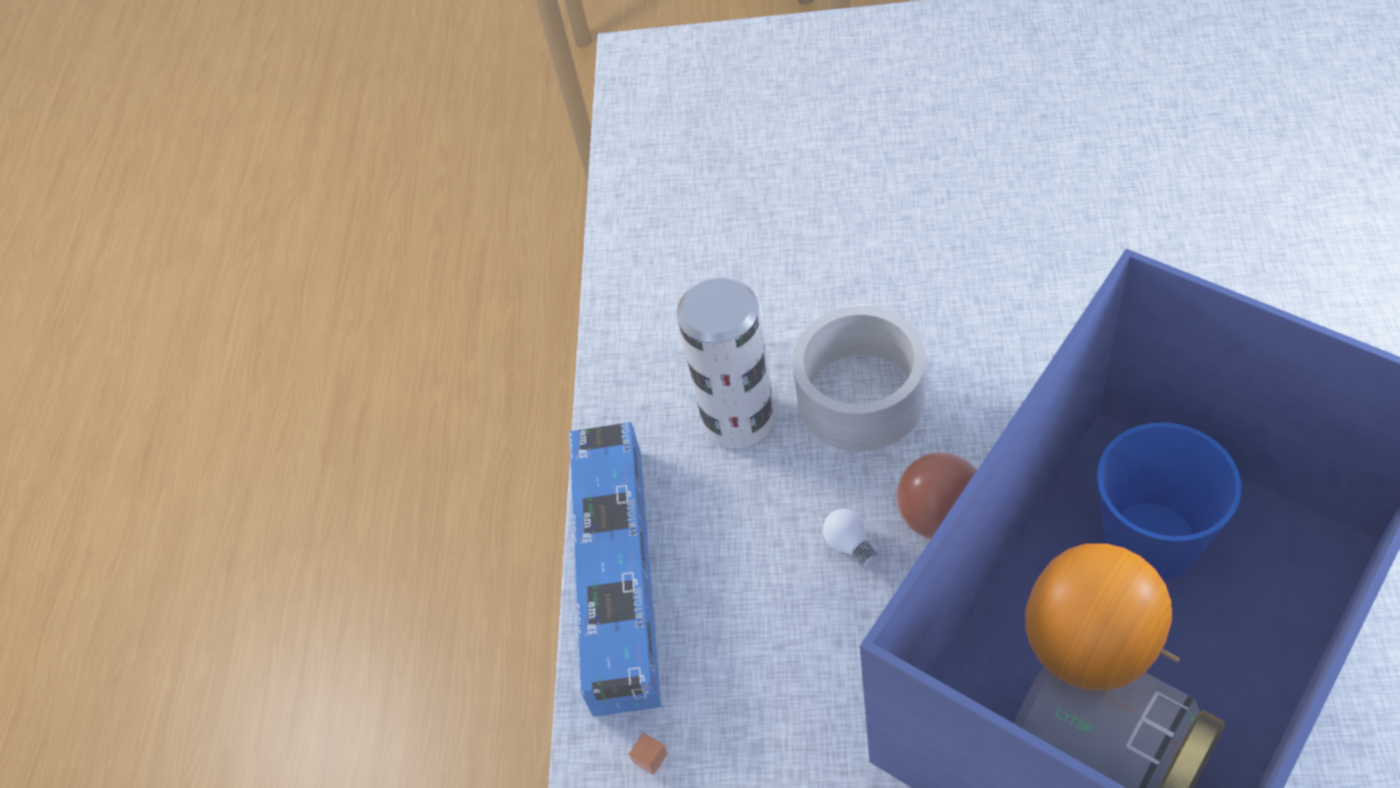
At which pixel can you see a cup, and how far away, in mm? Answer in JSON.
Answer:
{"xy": [1166, 494], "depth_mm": 884}

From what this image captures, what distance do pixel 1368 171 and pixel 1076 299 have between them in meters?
0.253

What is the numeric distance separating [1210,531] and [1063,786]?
0.693 feet

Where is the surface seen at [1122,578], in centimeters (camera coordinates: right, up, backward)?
(21.8, -9.5, -70.3)

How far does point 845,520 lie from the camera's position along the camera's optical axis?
893 millimetres

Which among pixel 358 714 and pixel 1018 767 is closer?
pixel 1018 767

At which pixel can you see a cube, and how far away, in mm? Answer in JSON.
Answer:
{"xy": [648, 753], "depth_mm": 833}

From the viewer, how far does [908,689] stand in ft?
2.279

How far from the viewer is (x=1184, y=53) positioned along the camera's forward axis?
1132 millimetres

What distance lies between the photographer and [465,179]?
2.153 m

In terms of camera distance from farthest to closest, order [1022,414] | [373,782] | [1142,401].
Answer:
[373,782]
[1142,401]
[1022,414]

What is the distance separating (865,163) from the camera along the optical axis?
1.108m

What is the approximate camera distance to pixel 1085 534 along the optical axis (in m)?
0.892

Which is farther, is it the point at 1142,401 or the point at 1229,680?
the point at 1142,401

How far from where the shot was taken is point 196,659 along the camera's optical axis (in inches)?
68.04

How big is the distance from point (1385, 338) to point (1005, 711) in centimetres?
39.0

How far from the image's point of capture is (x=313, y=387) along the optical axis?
1.954m

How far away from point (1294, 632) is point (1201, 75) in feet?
1.622

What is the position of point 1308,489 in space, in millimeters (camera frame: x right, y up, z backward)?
(387, -61, -869)
